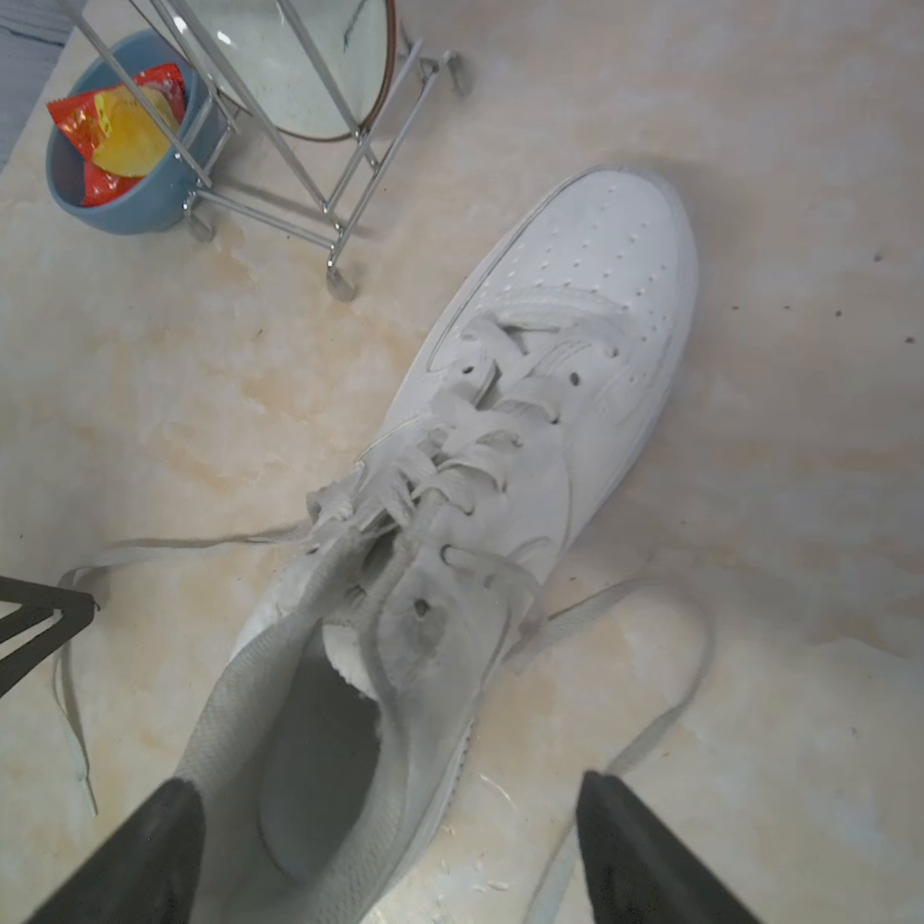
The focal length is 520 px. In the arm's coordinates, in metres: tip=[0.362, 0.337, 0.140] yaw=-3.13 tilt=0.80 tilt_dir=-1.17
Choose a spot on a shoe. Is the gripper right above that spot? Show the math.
Shoe: at (550, 376)
Spot straight below the gripper: (506, 710)
Offset right in the picture ≈ 0.028 m
Offset up in the picture ≈ 0.107 m
Picture right, in the arm's axes = (cos(yaw), sin(yaw)) = (cos(-3.13), sin(-3.13)) = (-1.000, -0.012)
Picture up, in the arm's axes = (-sin(yaw), cos(yaw)) = (0.012, -1.000)
Move = offset right · picture right + offset up · picture up = 0.028 · (-1.000, -0.012) + 0.107 · (0.012, -1.000) = (-0.027, -0.107) m
Goal = tip + move = (0.362, 0.337) + (-0.027, -0.107) = (0.335, 0.230) m
Length of the move = √((-0.027)² + (-0.107)²) = 0.110 m
Lined up (within 0.02 m)? 0.110 ≥ 0.02, so no
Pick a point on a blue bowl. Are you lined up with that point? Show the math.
Blue bowl: at (127, 167)
Spot straight below the gripper: (506, 710)
Offset right in the picture ≈ -0.199 m
Offset up in the picture ≈ 0.272 m
Picture right, in the arm's axes = (cos(yaw), sin(yaw)) = (cos(-3.13), sin(-3.13)) = (-1.000, -0.012)
Picture up, in the arm's axes = (-sin(yaw), cos(yaw)) = (0.012, -1.000)
Move = offset right · picture right + offset up · picture up = -0.199 · (-1.000, -0.012) + 0.272 · (0.012, -1.000) = (0.202, -0.270) m
Goal = tip + move = (0.362, 0.337) + (0.202, -0.270) = (0.564, 0.067) m
Length of the move = √(0.202² + (-0.270)²) = 0.337 m
Lined up (within 0.02 m)? 0.337 ≥ 0.02, so no
